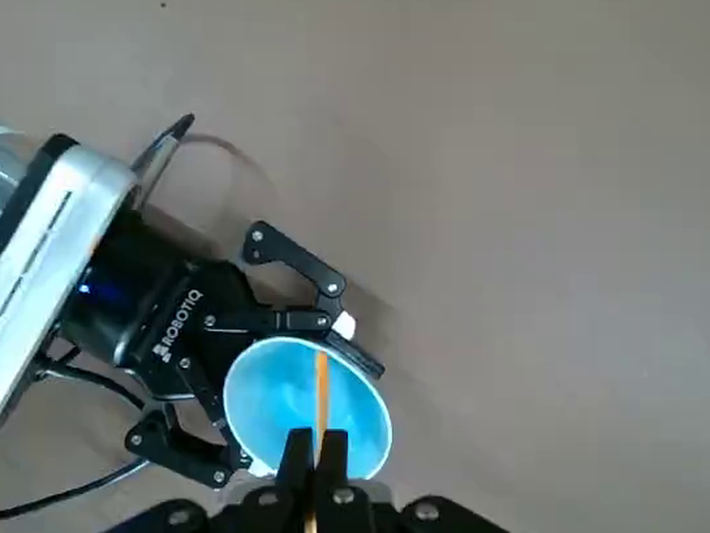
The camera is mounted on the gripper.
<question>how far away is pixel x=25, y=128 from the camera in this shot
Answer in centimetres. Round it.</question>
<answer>33 cm, roughly.</answer>
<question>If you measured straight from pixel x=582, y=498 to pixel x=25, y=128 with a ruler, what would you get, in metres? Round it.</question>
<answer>My estimate is 0.43 m.</answer>
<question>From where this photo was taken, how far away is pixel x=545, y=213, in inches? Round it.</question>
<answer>Around 12 in.</answer>
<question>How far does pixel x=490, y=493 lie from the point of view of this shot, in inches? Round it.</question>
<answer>Around 12 in.</answer>
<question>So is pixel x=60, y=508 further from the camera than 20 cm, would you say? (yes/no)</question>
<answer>yes</answer>
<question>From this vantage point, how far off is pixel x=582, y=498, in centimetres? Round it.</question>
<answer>Roughly 31 cm from the viewpoint.</answer>
